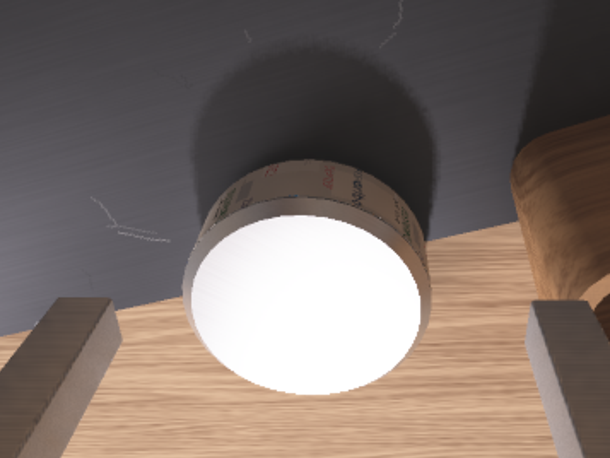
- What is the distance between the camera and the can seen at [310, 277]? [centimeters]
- It's 20.4 cm away.
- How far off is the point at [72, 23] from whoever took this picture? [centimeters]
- Somewhere near 20.3 cm.
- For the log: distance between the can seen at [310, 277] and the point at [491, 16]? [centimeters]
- roughly 10.0 cm
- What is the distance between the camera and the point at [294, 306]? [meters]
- I'd estimate 0.211 m.
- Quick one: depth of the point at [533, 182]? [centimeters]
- It's 19.2 cm away.
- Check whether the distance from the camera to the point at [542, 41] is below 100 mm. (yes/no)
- No.
